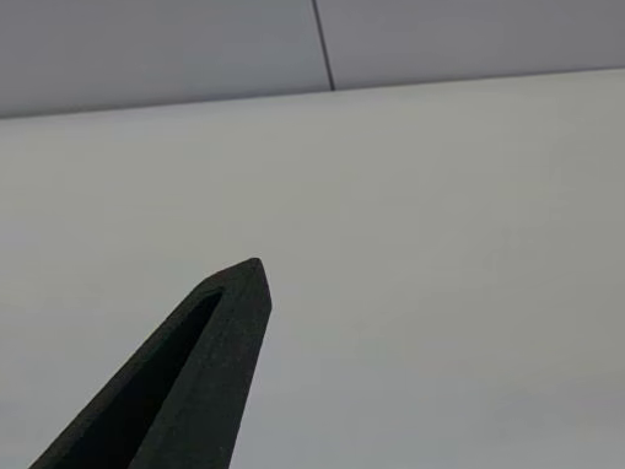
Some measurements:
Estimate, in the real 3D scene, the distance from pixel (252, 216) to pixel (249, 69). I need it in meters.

It's about 0.209 m.

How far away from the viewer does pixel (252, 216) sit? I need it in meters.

0.565 m from the camera.

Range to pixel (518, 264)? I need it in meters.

0.453 m.

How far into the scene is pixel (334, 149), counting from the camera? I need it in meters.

The depth is 0.631 m.

